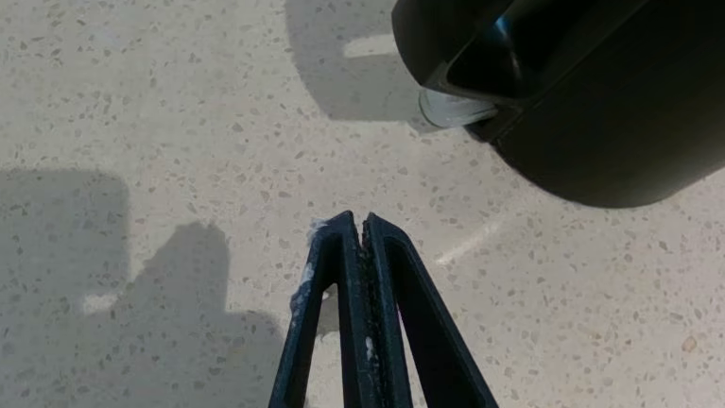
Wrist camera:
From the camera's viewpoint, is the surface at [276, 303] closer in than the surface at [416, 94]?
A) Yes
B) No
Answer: A) Yes
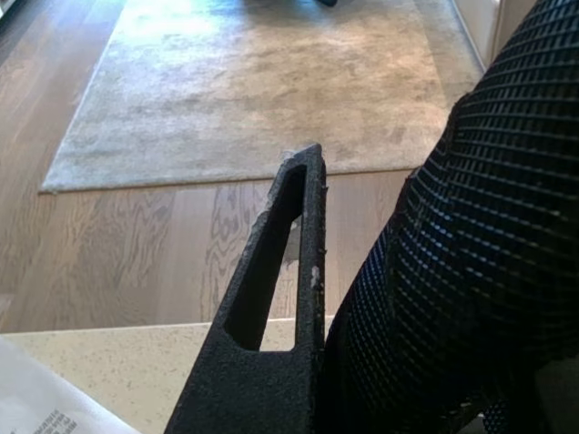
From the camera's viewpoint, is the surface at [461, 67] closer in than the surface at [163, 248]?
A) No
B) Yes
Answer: A) No
